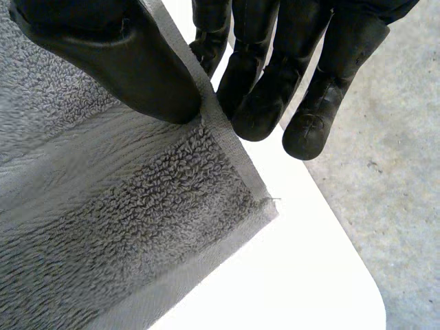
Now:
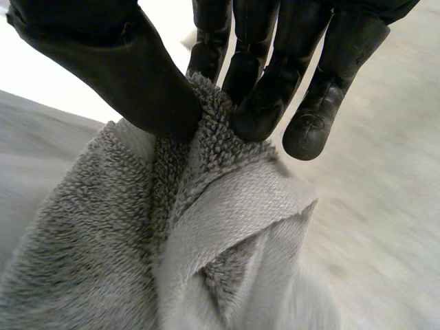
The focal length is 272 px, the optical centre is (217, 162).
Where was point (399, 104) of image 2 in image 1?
out of view
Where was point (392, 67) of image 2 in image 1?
out of view
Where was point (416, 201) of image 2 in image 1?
out of view
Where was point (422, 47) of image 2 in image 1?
out of view
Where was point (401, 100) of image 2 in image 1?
out of view
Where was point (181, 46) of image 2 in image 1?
out of view
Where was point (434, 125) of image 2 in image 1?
out of view
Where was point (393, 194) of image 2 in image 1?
out of view
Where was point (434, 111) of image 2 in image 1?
out of view
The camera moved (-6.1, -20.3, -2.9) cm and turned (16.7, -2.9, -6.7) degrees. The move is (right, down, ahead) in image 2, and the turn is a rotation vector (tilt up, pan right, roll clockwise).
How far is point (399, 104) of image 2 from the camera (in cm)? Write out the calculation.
Same point in image 1: out of view, so can't triangulate
Estimated depth ≈ 52.7 cm
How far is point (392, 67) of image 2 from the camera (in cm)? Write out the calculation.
Same point in image 1: out of view, so can't triangulate
Estimated depth ≈ 54.1 cm
